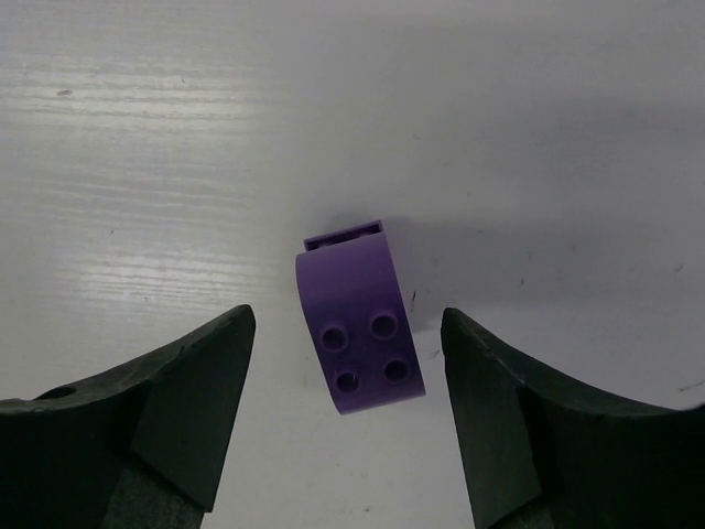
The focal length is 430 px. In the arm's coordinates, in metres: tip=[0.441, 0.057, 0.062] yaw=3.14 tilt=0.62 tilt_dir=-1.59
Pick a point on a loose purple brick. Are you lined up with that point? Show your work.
Loose purple brick: at (354, 320)
Where the gripper would land if lowered vertically: (345, 316)
Offset right in the image ≈ 0.003 m
Offset up in the image ≈ 0.004 m
Image right, in the arm's axes = (cos(yaw), sin(yaw)) = (cos(3.14), sin(3.14)) = (-1.000, 0.002)
Image up, in the arm's axes = (-sin(yaw), cos(yaw)) = (-0.002, -1.000)
Move = offset right × image right + offset up × image up = 0.003 × (-1.000, 0.002) + 0.004 × (-0.002, -1.000) = (-0.003, -0.004) m
New position = tip + move = (0.441, 0.057) + (-0.003, -0.004) = (0.438, 0.053) m
Length of the move = √((-0.003)² + (-0.004)²) = 0.005 m
Lined up (within 0.02 m)? 0.005 < 0.02, so yes
